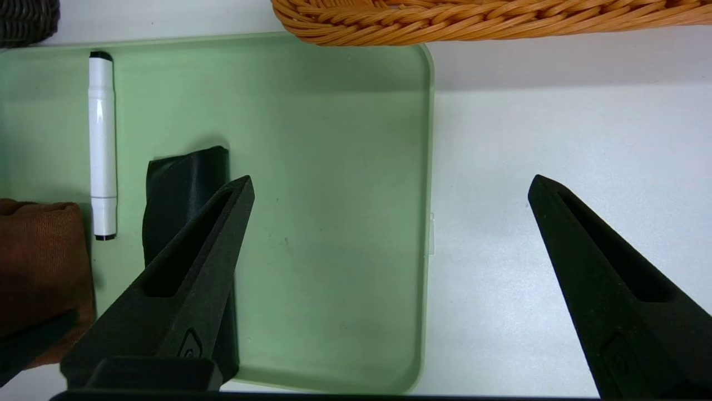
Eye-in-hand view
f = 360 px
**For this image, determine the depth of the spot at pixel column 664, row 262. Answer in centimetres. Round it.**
About 23 centimetres.

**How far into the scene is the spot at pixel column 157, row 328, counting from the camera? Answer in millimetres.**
About 65 millimetres.

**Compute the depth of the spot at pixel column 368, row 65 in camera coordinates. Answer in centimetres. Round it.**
About 26 centimetres.

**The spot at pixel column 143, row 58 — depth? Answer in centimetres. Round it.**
About 29 centimetres.

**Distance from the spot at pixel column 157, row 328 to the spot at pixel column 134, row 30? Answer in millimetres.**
About 317 millimetres.

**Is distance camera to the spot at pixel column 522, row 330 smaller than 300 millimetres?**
Yes.

